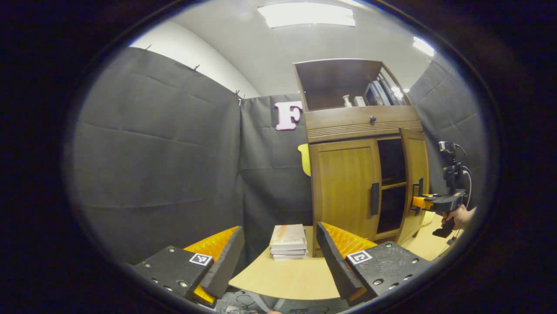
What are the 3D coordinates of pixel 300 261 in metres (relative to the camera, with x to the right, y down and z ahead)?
(0.120, 0.613, 0.546)

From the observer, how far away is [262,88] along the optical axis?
266.5cm

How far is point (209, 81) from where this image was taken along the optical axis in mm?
1001

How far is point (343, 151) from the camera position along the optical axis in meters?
0.538

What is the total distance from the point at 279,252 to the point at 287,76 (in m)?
2.959

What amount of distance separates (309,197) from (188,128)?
1.147 meters

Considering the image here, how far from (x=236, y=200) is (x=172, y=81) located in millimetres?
1190

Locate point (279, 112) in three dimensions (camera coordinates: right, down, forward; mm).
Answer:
(17, -550, 1383)

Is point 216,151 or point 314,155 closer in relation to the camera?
point 314,155

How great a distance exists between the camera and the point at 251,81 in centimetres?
242.2

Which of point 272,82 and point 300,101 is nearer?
point 300,101

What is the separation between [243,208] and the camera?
1132mm

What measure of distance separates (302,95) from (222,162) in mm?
796

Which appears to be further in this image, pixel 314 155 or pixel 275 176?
pixel 275 176

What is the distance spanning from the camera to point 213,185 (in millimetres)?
906

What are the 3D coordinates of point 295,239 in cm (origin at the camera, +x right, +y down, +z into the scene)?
(9.6, 49.3, 63.8)

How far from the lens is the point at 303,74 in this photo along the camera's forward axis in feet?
2.743

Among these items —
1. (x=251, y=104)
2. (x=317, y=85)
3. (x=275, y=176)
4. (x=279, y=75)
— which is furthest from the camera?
(x=279, y=75)

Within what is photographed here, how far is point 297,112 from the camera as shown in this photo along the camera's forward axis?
4.451ft

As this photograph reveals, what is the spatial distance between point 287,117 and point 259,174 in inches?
27.37

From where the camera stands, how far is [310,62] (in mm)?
711

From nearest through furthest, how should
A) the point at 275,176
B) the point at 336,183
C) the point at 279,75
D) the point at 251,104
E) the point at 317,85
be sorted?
the point at 336,183, the point at 317,85, the point at 275,176, the point at 251,104, the point at 279,75

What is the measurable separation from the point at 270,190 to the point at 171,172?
2.705ft
